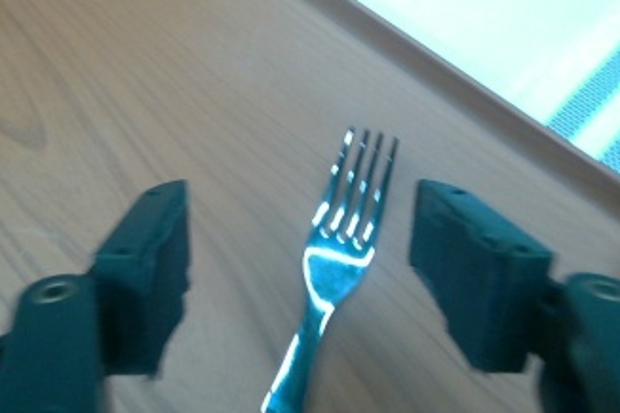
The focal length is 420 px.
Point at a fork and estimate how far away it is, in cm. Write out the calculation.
Location: (341, 248)
Edge pixels: (303, 267), (358, 283)
Apparent span = √((358 - 303)² + (283 - 267)²) = 57 px
Physical span ≈ 2.1 cm
Depth = focal length × physical span / apparent span = 420 × 2.1 / 57 = 15.5 cm
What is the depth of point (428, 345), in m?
0.142
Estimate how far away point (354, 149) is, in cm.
17.3
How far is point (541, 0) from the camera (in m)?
0.191
